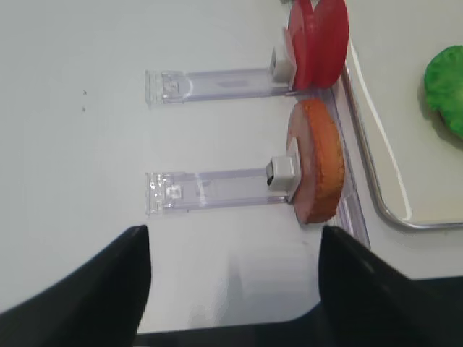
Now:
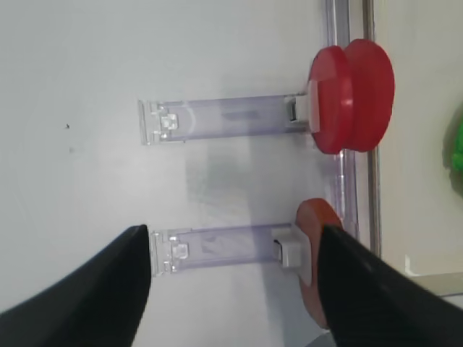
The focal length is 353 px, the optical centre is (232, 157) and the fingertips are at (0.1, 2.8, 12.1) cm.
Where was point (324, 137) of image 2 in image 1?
[300, 74]
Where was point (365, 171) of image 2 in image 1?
[349, 123]
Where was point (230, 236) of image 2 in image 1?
[224, 180]
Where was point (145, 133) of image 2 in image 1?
[149, 94]
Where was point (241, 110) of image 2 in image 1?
[233, 80]
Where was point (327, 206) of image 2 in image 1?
[314, 102]
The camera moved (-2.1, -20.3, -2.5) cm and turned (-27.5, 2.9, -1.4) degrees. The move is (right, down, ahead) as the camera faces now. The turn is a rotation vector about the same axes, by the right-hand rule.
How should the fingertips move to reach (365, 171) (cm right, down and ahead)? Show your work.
Match in image 1: (349, 123)
Lens distortion: small
Corrected for the turn = (349, 123) rotated by (27.5, -2.9, 1.4) degrees = (352, -66)
Parallax in y = -66 - 171 = -237 px
Pixels from centre = -66 - 157 = -223 px
Depth = (focal length × move down - pixels from centre × move ahead) / parallax = (353 × (-20.3) - (-223) × (-2.5)) / (-237) = (-7165.9 - 557.5) / (-237) = -7723.4 / (-237) = 32.6 cm
Right of the camera = (x - centre x) × depth / focal length = (365 - 232) × 32.6 / 353 = 12.3 cm
Down from the camera = (y - centre y) × depth / focal length = (171 - 157) × 32.6 / 353 = 1.3 cm
Offset = (right, down, depth) - fingertips = (12.3, 1.3, 32.6) - (0.1, 2.8, 12.1) = (12.2, -1.5, 20.5) cm
Would closing now pinch that exact spot? no
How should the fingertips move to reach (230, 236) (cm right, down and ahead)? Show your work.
Match in image 1: (224, 180)
Lens distortion: small
Corrected for the turn = (224, 180) rotated by (27.5, -2.9, 1.4) degrees = (206, 1)
Parallax in y = 1 - 236 = -235 px
Pixels from centre = 1 - 157 = -156 px
Depth = (focal length × move down - pixels from centre × move ahead) / parallax = (353 × (-20.3) - (-156) × (-2.5)) / (-235) = (-7165.9 - 390) / (-235) = -7555.9 / (-235) = 32.2 cm
Right of the camera = (x - centre x) × depth / focal length = (230 - 232) × 32.2 / 353 = -0.2 cm
Down from the camera = (y - centre y) × depth / focal length = (236 - 157) × 32.2 / 353 = 7.2 cm
Offset = (right, down, depth) - fingertips = (-0.2, 7.2, 32.2) - (0.1, 2.8, 12.1) = (-0.3, 4.4, 20.1) cm
Would closing now pinch that exact spot? no
